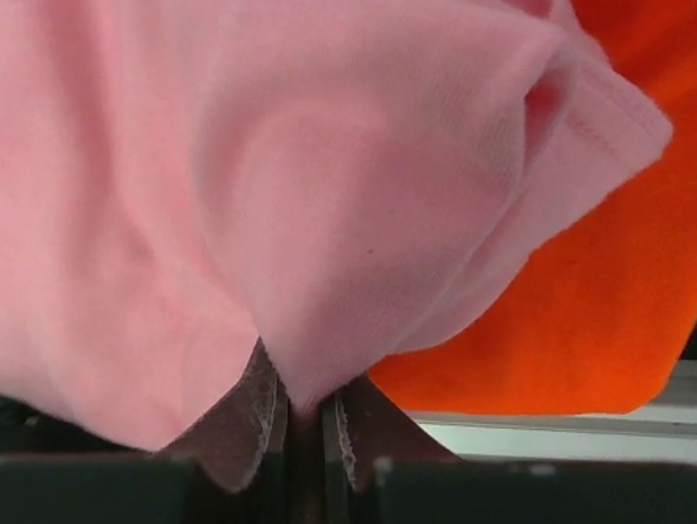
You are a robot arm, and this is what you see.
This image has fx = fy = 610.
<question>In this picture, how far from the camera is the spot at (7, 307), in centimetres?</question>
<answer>18.4cm.</answer>
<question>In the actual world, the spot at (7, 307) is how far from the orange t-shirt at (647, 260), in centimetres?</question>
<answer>19.5cm.</answer>
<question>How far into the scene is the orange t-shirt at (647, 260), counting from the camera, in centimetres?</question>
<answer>18.3cm.</answer>
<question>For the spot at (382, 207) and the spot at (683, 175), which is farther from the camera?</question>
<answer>The spot at (683, 175).</answer>
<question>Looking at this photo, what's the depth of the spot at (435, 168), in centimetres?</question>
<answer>9.9cm.</answer>
